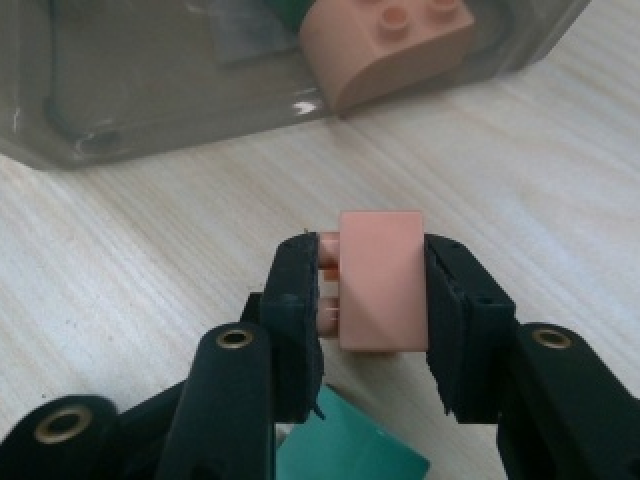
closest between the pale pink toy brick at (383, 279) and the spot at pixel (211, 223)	The pale pink toy brick at (383, 279)
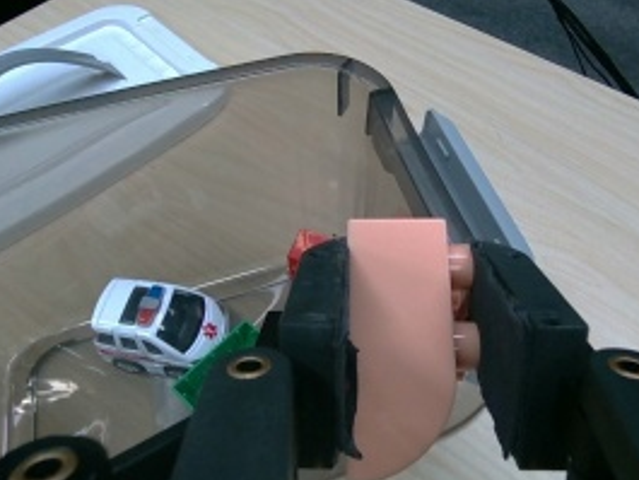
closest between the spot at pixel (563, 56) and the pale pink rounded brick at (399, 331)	The pale pink rounded brick at (399, 331)
